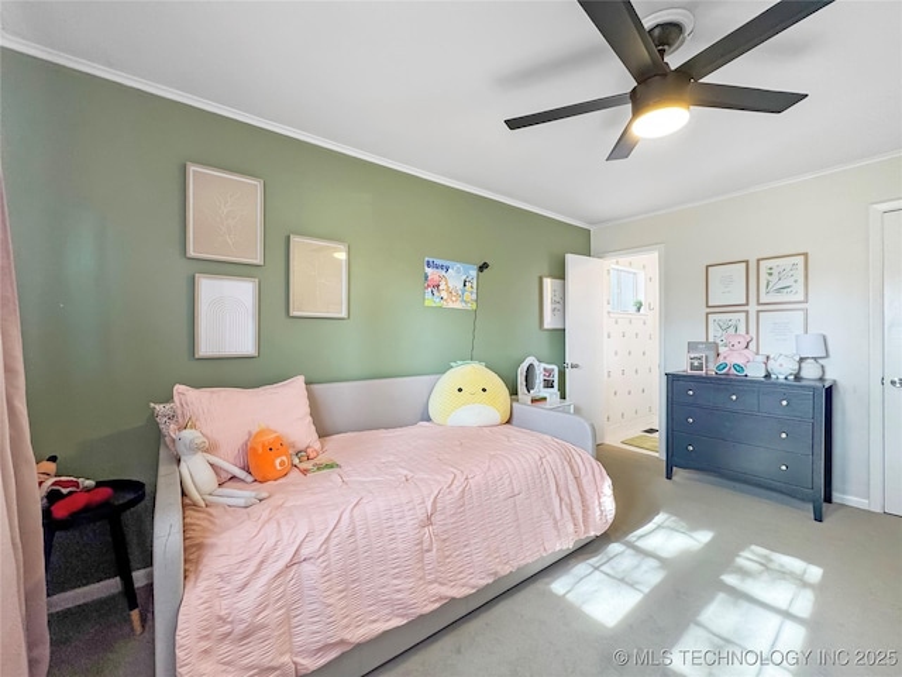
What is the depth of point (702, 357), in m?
3.311
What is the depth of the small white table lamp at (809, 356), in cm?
280.5
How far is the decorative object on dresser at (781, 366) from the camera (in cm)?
286.7
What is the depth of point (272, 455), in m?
1.702
